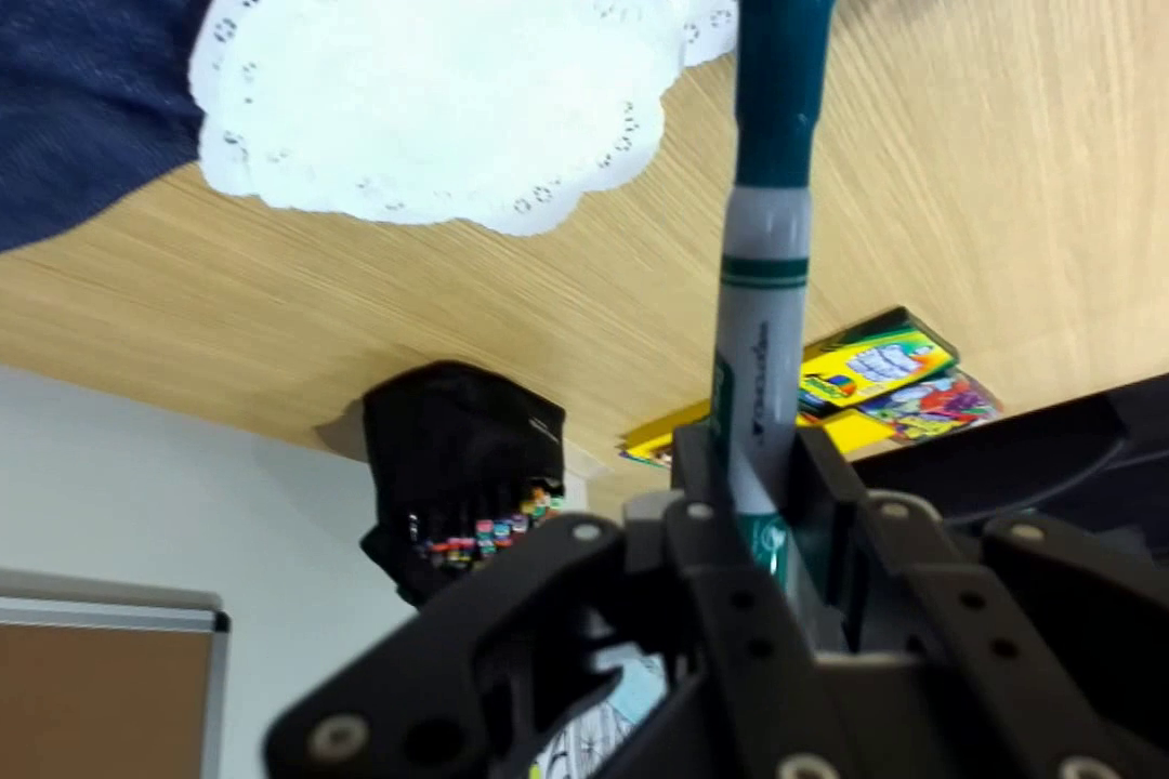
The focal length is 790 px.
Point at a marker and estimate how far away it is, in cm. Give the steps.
Location: (767, 339)
Endpoints: (719, 285), (805, 292)
Span in the image = √((805 − 719)² + (292 − 285)²) = 86 px
Actual span ≈ 1.7 cm
Depth = focal length × actual span ÷ span in the image = 790 × 1.7 ÷ 86 = 15.6 cm
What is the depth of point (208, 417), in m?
0.787
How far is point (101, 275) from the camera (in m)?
0.565
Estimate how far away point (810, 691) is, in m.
0.080
